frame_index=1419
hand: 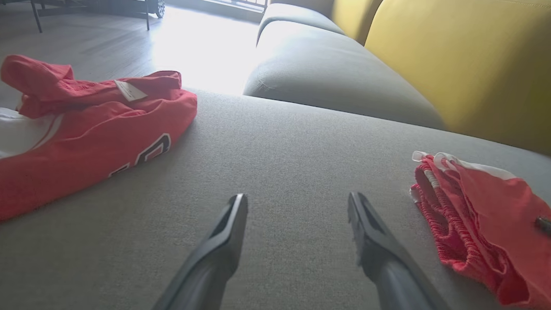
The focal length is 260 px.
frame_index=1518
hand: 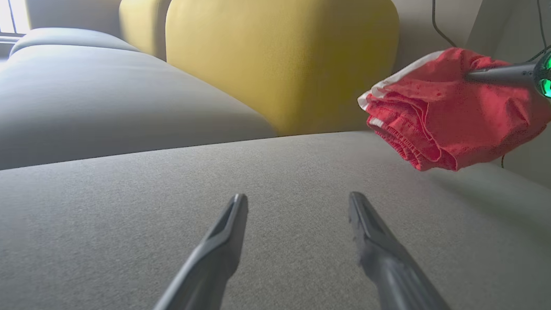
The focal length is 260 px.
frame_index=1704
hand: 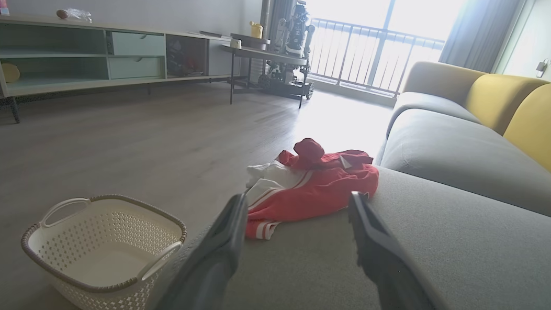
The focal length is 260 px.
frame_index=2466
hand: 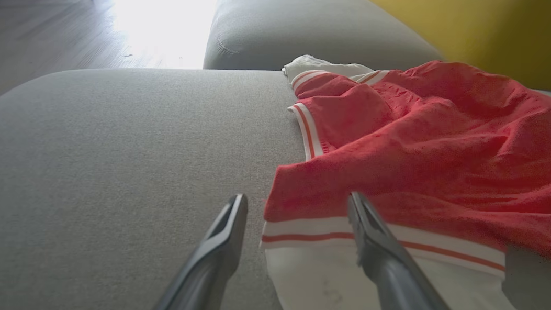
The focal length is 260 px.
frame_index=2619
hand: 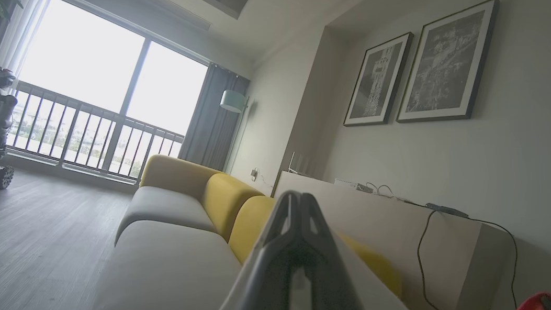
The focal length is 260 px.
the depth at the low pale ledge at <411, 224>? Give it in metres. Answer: The depth is 0.915 m.
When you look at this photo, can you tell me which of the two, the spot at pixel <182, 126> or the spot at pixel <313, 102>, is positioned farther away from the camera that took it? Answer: The spot at pixel <182, 126> lies farther out.
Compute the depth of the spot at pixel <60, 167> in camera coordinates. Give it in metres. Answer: 2.779 m or so.
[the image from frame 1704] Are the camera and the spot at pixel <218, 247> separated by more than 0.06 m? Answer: Yes.
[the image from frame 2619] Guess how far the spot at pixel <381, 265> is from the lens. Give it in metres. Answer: I'd say 0.785 m.
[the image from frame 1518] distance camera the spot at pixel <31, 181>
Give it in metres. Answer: That's 0.222 m.
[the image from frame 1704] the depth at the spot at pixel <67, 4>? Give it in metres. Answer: Maybe 1.533 m.
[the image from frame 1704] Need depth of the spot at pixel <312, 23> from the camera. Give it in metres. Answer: Maybe 3.386 m.
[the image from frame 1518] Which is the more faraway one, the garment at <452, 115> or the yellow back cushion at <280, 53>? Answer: That would be the yellow back cushion.
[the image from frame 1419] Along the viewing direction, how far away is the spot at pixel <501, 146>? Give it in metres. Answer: Roughly 0.458 m.
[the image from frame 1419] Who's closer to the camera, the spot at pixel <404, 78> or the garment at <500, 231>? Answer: The garment at <500, 231> is nearer the lens.
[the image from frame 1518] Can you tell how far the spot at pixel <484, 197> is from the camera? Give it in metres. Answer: It's about 0.312 m away.
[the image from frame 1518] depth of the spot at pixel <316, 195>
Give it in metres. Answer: Its depth is about 0.247 m.
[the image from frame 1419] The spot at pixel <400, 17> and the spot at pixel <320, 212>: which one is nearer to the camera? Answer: The spot at pixel <320, 212> is closer to the camera.
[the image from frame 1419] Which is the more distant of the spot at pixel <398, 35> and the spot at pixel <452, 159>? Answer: The spot at pixel <398, 35>, I'd say.
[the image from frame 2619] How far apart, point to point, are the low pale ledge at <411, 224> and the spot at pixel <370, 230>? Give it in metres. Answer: Somewhere around 0.190 m.
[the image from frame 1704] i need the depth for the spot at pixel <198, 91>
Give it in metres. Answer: 2.515 m.
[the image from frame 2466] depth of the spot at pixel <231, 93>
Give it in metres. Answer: 0.282 m.
